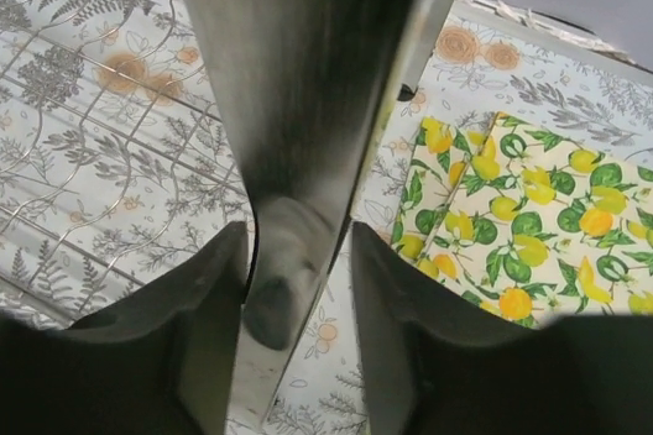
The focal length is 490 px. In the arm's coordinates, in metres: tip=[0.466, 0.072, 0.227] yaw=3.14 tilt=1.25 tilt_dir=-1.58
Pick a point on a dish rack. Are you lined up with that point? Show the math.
Dish rack: pixel (72, 172)
Going straight down, the gripper lands at: (297, 228)
Gap right in the picture: about -0.176 m
Gap up in the picture: about 0.100 m
Picture right, in the arm's axes = (cos(yaw), sin(yaw)) = (cos(3.14), sin(3.14)) = (-1.000, 0.002)
Picture up, in the arm's axes = (-sin(yaw), cos(yaw)) = (-0.002, -1.000)
Move = gap right * picture right + gap up * picture up = -0.176 * (-1.000, 0.002) + 0.100 * (-0.002, -1.000) = (0.176, -0.100) m
Goal = tip + move = (0.466, 0.072) + (0.176, -0.100) = (0.642, -0.028) m
Distance to move = sqrt(0.176^2 + (-0.100)^2) = 0.202 m
Lined up (within 0.02 m)? 0.202 >= 0.02, so no
